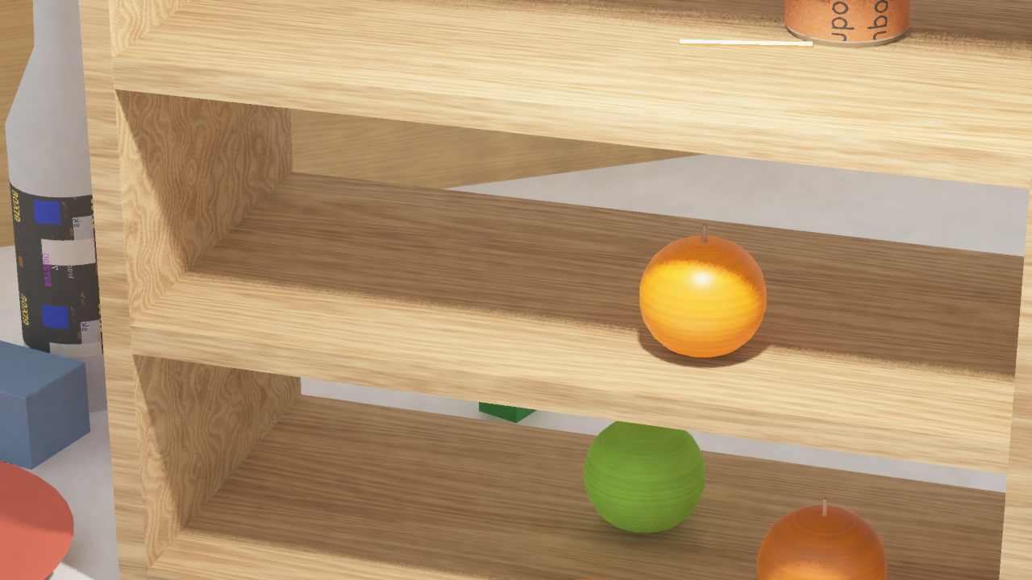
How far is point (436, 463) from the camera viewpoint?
5.505 feet

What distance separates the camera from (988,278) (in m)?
1.551

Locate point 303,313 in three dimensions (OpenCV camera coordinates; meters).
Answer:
(-0.116, 0.013, 1.511)

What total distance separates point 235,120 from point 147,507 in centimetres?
23.2

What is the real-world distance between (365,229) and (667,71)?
10.80 inches

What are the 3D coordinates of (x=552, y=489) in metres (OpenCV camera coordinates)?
(0.022, 0.119, 1.647)

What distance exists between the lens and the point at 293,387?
1.751 meters

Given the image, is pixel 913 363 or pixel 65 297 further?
pixel 65 297

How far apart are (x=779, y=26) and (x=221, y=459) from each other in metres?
0.432

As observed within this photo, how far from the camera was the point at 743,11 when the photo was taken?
4.926 ft

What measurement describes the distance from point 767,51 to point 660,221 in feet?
0.689

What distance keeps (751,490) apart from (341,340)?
0.300m

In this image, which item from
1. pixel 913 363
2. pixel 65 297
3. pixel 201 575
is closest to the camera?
pixel 913 363

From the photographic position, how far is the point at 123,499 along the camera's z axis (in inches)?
60.76

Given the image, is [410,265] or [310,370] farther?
[410,265]

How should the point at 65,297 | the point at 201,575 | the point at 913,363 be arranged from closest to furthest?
the point at 913,363, the point at 201,575, the point at 65,297

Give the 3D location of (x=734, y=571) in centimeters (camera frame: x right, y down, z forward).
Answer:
(12.3, 15.9, 155.7)

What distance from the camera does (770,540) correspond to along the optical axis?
1486 millimetres

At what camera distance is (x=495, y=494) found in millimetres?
1642

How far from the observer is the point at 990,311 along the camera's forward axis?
4.956ft

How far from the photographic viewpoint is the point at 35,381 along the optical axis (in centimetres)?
170.8

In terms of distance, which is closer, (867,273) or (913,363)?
(913,363)

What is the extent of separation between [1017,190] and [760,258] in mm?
600
